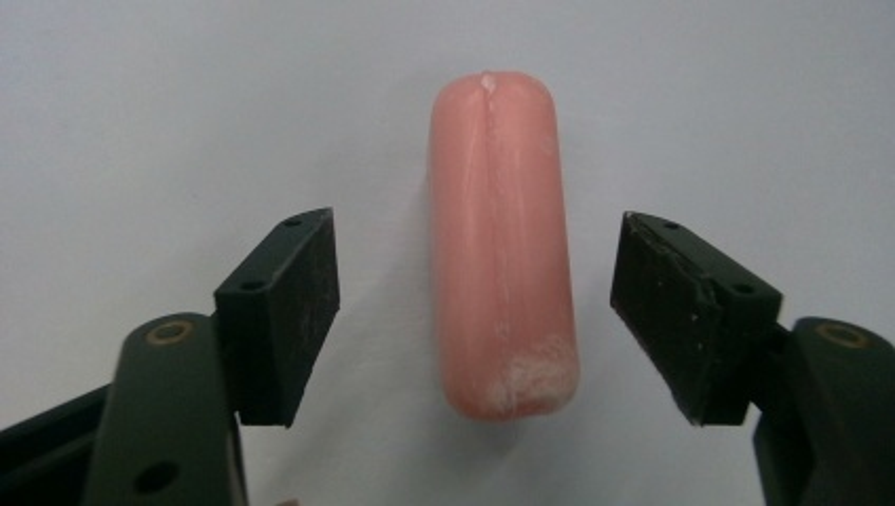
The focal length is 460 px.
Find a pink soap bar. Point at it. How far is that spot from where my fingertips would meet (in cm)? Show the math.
Where the fingertips would meet: pixel (467, 233), depth ≈ 10.8 cm
Pink soap bar: pixel (505, 313), depth ≈ 9.3 cm
Forward = object depth − fingertip depth = 9.3 − 10.8 = -1.5 cm
Right of the fingertips ≈ 0.7 cm
Down from the fingertips ≈ 1.7 cm
Straight-line distance = √(forward² + right² + down²) = √((-1.5)² + 0.7² + 1.7²) = 2.4 cm
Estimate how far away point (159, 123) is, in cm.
15.3
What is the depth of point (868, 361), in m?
0.06
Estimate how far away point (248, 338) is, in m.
0.07
